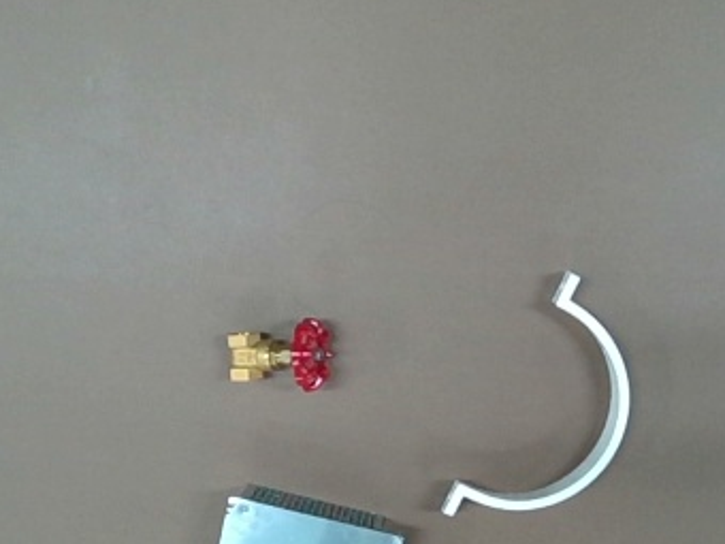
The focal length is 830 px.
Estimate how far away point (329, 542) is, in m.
0.601
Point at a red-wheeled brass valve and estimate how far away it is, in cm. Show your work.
Position in the image: (261, 355)
Edge pixels: (231, 355), (333, 355)
Size in pixels = 333 - 231 = 102 px
Actual size ≈ 7.4 cm
Depth = focal length · actual size / size in pixels = 830 · 7.4 / 102 = 60.2 cm
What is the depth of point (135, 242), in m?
0.608
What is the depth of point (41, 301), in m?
0.616
